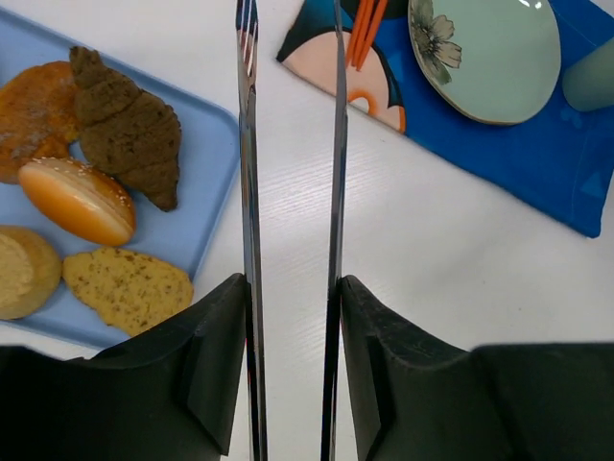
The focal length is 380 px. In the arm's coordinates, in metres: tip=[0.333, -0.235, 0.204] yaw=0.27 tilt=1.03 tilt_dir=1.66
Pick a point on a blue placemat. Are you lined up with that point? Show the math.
Blue placemat: at (553, 160)
Going straight down, the gripper lands at: (243, 279)
Offset right in the image ≈ 0.356 m
Offset up in the image ≈ 0.135 m
Image right, in the arm's axes = (cos(yaw), sin(yaw)) = (cos(0.27), sin(0.27)) = (0.964, 0.267)
Image up, in the arm's axes = (-sin(yaw), cos(yaw)) = (-0.267, 0.964)
Move = offset right × image right + offset up × image up = 0.356 × (0.964, 0.267) + 0.135 × (-0.267, 0.964) = (0.307, 0.225) m
Goal = tip + move = (0.333, -0.235) + (0.307, 0.225) = (0.640, -0.010) m
Distance to move = √(0.307² + 0.225²) = 0.381 m
Lined up (within 0.02 m)? 0.381 ≥ 0.02, so no
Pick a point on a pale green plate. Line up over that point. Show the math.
Pale green plate: at (489, 53)
Going straight down, the gripper lands at: (243, 279)
Offset right in the image ≈ 0.265 m
Offset up in the image ≈ 0.247 m
Image right, in the arm's axes = (cos(yaw), sin(yaw)) = (cos(0.27), sin(0.27)) = (0.964, 0.267)
Image up, in the arm's axes = (-sin(yaw), cos(yaw)) = (-0.267, 0.964)
Move = offset right × image right + offset up × image up = 0.265 × (0.964, 0.267) + 0.247 × (-0.267, 0.964) = (0.190, 0.309) m
Goal = tip + move = (0.333, -0.235) + (0.190, 0.309) = (0.523, 0.074) m
Distance to move = √(0.190² + 0.309²) = 0.363 m
Lined up already (within 0.02 m)? 0.363 ≥ 0.02, so no
